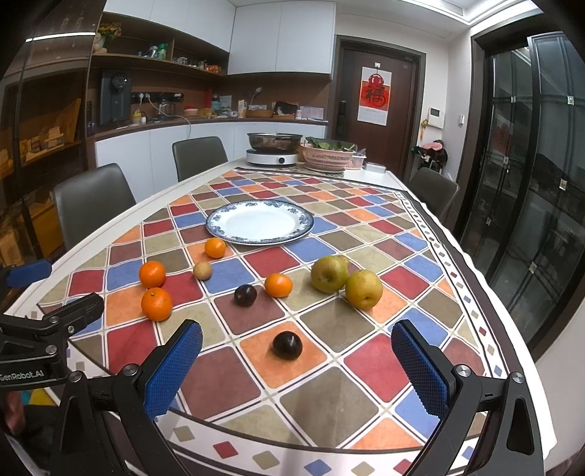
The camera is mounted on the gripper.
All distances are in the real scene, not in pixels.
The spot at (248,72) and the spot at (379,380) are 243.5 cm apart.
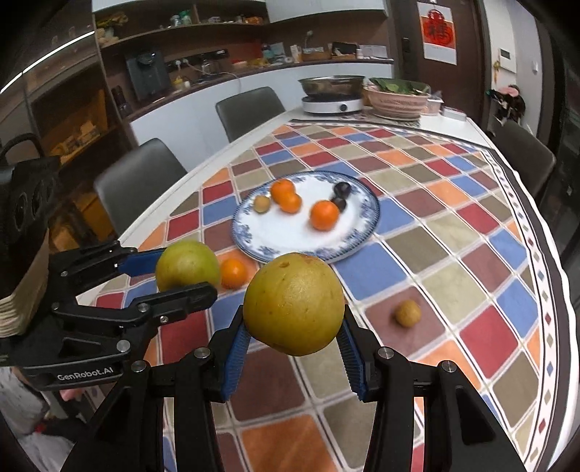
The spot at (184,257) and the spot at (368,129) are 64.4 cm apart.
